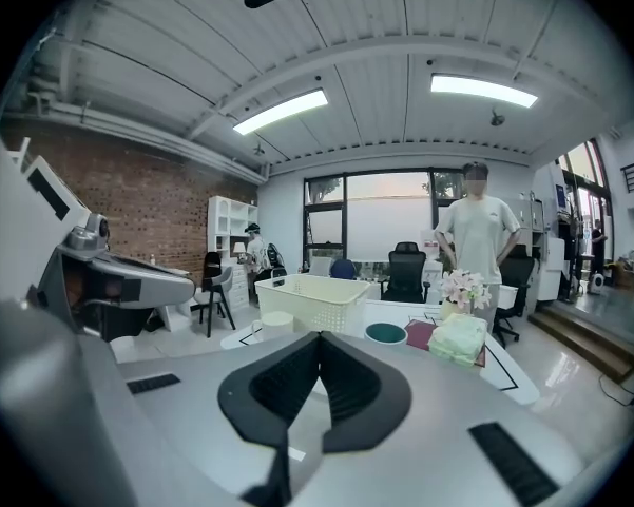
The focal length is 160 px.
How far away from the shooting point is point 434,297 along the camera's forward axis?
76.26 inches

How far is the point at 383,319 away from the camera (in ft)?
1.82

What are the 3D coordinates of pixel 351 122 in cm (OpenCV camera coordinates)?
(49.2, -192.5, 192.7)

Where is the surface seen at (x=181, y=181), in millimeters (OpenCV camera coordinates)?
(-2173, -1147, 2012)

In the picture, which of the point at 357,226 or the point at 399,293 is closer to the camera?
the point at 399,293

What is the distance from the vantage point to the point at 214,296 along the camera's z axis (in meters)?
1.74

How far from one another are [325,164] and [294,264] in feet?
6.95

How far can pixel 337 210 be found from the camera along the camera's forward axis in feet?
10.47

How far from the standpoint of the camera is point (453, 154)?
6.248 feet

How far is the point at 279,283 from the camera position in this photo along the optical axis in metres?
0.65

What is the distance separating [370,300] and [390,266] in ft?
5.10

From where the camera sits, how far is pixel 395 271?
6.870 ft

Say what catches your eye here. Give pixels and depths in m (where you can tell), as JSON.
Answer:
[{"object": "basket", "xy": [312, 299], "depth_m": 0.409}, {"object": "person", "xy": [477, 251]}]

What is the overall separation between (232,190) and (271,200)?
0.88 metres

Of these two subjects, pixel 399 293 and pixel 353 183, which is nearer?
pixel 399 293

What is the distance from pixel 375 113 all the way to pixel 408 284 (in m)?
2.40

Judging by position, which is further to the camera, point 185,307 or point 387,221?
point 387,221

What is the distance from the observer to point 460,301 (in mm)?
411
